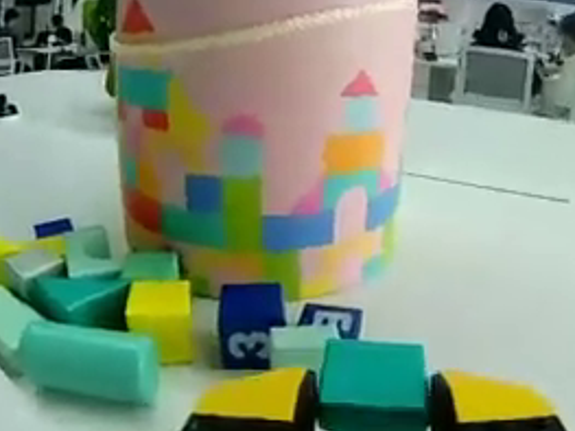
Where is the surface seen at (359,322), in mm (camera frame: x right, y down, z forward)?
(34, 53, 220)

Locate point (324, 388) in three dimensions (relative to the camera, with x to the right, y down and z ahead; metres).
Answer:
(0.008, 0.044, 0.110)

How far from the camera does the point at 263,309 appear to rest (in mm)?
202

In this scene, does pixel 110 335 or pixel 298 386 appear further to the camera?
pixel 110 335

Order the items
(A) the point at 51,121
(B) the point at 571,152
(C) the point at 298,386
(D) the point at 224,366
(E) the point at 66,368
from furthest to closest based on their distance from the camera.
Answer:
1. (A) the point at 51,121
2. (B) the point at 571,152
3. (D) the point at 224,366
4. (E) the point at 66,368
5. (C) the point at 298,386

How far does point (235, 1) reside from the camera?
19.4 centimetres

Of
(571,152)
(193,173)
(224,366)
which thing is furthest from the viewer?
(571,152)

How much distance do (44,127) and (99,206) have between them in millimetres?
395

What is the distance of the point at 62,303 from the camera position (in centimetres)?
19.6

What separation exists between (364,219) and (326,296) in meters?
0.050

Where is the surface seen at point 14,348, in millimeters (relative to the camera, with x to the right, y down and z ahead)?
(-130, 65, 182)

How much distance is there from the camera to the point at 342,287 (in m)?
0.271

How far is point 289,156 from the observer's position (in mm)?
226

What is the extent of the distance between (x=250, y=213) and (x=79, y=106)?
77.6 cm

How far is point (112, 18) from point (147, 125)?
0.506m

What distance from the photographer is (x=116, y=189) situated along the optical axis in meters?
0.427

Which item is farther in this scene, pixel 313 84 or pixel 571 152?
pixel 571 152

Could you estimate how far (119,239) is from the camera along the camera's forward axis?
327 millimetres

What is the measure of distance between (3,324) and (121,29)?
17.2 cm

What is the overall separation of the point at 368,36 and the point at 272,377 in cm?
17.5

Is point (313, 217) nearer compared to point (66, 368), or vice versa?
point (66, 368)

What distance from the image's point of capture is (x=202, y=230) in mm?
244

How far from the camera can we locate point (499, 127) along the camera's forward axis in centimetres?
77.8
